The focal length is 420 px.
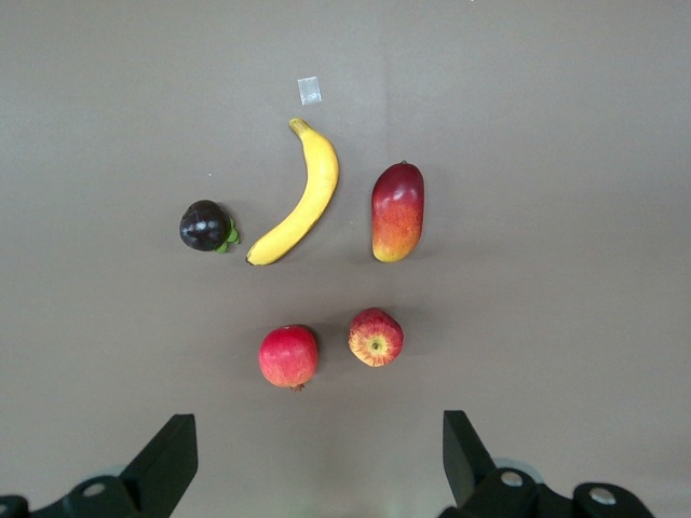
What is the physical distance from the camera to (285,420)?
0.62m

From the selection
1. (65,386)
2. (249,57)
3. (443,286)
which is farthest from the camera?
(65,386)

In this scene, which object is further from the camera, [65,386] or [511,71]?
[65,386]

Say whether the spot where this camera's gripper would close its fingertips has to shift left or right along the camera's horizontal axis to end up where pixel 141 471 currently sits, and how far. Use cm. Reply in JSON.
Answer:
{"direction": "left", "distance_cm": 4.7}

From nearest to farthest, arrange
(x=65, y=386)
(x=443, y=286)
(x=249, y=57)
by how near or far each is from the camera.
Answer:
(x=249, y=57)
(x=443, y=286)
(x=65, y=386)

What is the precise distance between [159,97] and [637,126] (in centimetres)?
59.1

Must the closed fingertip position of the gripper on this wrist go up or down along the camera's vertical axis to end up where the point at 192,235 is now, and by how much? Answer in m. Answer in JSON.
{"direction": "up", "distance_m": 0.095}

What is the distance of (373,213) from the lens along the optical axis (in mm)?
502

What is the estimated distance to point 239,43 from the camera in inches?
19.48

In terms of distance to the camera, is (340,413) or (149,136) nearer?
(149,136)

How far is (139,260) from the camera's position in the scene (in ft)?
1.84

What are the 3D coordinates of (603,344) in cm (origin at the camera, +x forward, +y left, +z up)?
(58.3, -35.7, -11.4)

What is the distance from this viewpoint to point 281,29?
491 mm

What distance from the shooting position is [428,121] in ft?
1.69

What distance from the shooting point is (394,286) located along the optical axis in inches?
22.27

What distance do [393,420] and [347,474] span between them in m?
0.12

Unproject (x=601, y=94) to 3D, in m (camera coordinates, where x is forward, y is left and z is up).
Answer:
(0.504, -0.308, 0.206)

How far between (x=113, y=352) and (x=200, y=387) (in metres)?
0.13

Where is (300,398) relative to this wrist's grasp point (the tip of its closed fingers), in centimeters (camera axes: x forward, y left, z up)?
(44.5, 6.0, -13.5)

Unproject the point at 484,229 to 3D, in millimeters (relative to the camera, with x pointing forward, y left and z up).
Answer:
(545, -177, 45)

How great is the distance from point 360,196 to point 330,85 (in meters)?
0.14

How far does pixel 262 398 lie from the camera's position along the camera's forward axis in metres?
0.61

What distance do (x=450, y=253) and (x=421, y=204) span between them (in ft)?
0.32

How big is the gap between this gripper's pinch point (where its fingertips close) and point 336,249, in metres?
0.40

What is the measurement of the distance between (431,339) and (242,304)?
266 millimetres

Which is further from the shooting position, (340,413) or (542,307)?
(340,413)

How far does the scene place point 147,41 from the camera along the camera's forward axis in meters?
0.49
